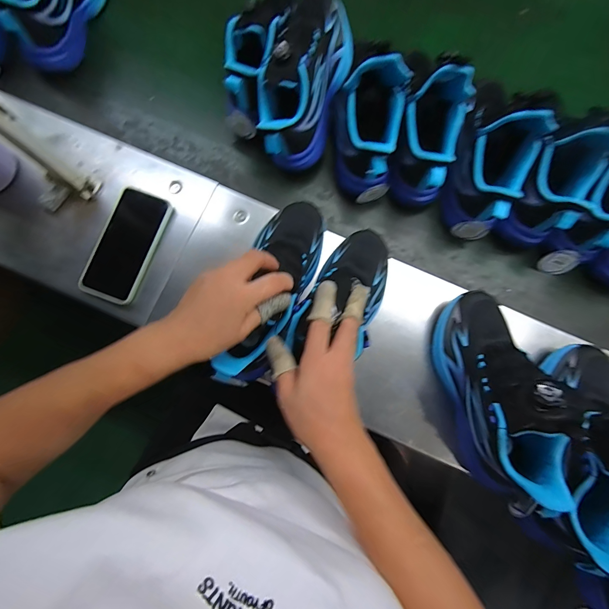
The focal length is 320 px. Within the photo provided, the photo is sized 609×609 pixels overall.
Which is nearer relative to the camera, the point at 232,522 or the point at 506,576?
the point at 232,522

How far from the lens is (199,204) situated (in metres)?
0.485

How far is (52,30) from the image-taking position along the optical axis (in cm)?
47.7

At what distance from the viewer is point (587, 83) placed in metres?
0.623

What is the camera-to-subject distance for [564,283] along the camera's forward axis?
50.6 centimetres

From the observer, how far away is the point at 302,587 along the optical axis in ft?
0.610

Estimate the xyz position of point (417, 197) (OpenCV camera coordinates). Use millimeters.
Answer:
(172, -161, 489)

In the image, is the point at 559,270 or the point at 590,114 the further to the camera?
the point at 559,270

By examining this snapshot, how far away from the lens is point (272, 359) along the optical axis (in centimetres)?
32.4

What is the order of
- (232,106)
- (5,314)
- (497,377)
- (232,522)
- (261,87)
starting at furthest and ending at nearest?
(5,314), (232,106), (261,87), (497,377), (232,522)

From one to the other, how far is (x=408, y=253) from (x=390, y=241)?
34 mm

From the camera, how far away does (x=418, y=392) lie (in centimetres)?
44.8

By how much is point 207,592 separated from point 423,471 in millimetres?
1022

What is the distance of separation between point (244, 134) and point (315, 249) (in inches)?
9.14

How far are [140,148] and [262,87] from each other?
225 mm

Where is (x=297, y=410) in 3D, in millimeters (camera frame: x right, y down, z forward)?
(-7, 96, 293)

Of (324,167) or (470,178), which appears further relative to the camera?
(324,167)

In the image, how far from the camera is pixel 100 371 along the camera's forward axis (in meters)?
0.275

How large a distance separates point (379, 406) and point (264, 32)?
527mm

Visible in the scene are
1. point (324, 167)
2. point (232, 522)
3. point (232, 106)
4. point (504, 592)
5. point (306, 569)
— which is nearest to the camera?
point (306, 569)

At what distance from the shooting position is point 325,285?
1.103ft

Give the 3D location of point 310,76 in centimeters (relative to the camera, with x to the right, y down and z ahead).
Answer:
(0.8, -29.6, 41.8)

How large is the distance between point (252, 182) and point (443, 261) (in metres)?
0.324
